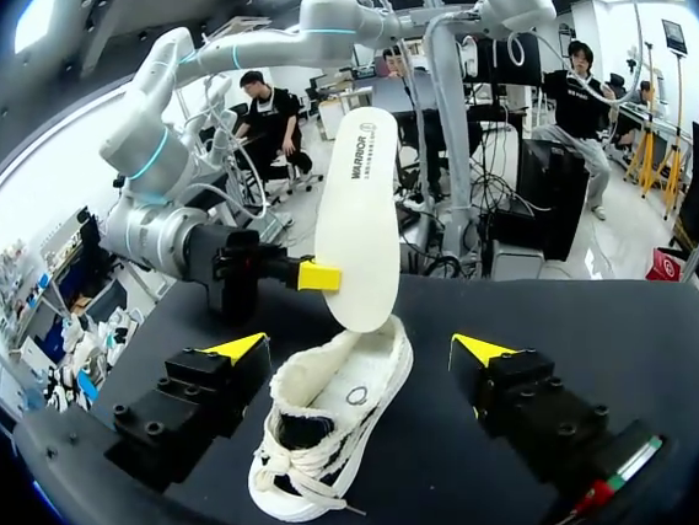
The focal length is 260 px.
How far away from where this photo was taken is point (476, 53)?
2.024ft

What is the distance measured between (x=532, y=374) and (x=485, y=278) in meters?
1.14

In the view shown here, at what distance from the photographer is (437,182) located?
182.5 centimetres

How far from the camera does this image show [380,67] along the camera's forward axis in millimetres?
2943

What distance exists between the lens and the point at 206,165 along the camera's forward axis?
5.302ft

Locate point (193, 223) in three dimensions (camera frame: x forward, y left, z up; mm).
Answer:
(279, 194, 46)

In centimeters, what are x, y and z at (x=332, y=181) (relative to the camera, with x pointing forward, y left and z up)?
(25.7, 1.8, 8.3)

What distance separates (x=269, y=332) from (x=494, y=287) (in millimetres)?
334

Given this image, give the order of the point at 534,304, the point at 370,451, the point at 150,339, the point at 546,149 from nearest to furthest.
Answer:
1. the point at 370,451
2. the point at 534,304
3. the point at 150,339
4. the point at 546,149

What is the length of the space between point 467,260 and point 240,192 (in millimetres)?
1681

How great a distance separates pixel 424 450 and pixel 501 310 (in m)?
0.20

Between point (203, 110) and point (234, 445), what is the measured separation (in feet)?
4.61

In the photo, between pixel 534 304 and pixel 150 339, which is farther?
pixel 150 339

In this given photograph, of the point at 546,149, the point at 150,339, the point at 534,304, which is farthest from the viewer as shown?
the point at 546,149

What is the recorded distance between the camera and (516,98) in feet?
9.66

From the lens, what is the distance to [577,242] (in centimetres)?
120.4

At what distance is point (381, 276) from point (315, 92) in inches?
265.00

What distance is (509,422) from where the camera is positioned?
56 millimetres

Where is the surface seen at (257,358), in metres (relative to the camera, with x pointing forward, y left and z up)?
(0.106, 0.041, -0.043)

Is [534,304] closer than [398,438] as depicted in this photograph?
No

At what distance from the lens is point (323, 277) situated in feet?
0.81

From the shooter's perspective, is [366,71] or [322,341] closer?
[322,341]

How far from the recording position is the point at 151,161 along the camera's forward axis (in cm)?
25.6
